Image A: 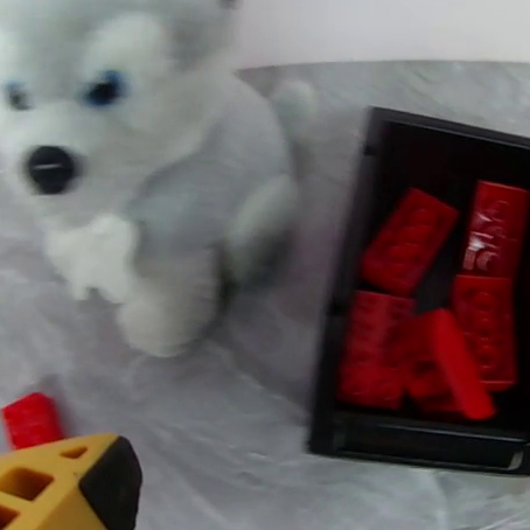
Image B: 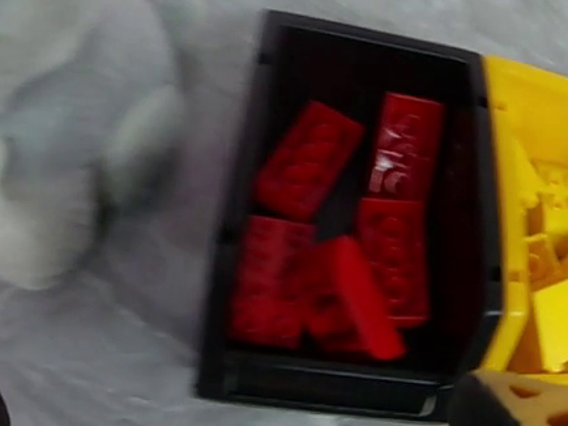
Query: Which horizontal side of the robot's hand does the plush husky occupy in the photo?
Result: left
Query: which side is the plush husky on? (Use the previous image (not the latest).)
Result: left
